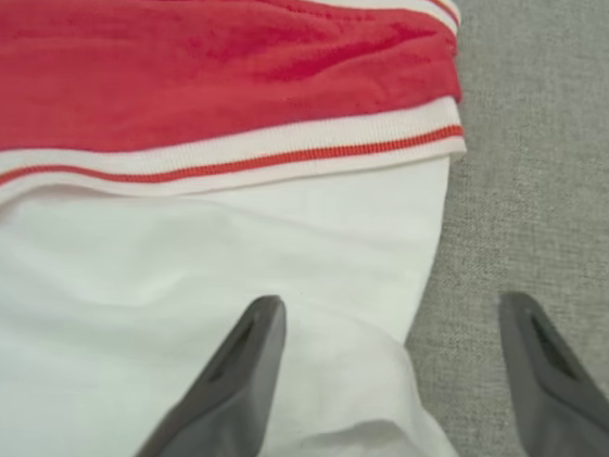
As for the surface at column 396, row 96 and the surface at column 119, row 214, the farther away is the surface at column 396, row 96.
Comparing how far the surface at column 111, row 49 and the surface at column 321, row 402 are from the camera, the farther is the surface at column 111, row 49.
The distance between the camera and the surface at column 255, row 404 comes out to 0.087 m.
